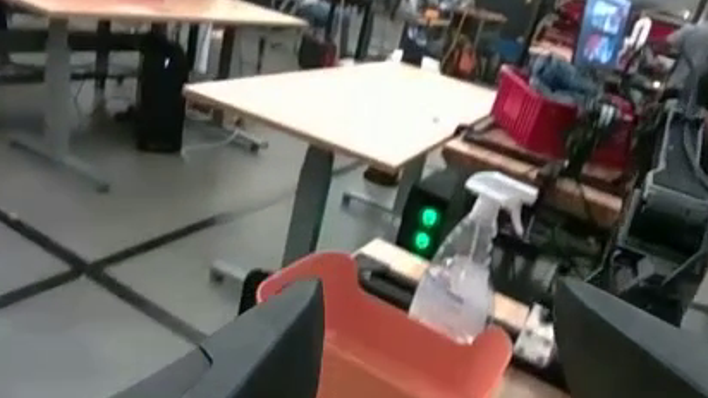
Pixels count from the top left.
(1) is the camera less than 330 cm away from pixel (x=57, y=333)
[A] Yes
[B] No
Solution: [A] Yes
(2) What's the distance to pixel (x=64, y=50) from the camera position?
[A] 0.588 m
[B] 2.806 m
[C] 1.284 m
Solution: [B] 2.806 m
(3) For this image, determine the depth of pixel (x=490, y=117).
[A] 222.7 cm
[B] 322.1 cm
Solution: [A] 222.7 cm
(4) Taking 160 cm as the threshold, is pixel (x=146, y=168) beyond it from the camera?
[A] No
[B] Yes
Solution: [B] Yes
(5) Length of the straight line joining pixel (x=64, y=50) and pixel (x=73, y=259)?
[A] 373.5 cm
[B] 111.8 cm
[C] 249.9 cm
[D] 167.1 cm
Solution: [B] 111.8 cm
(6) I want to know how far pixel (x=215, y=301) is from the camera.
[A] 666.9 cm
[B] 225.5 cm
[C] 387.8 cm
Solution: [B] 225.5 cm
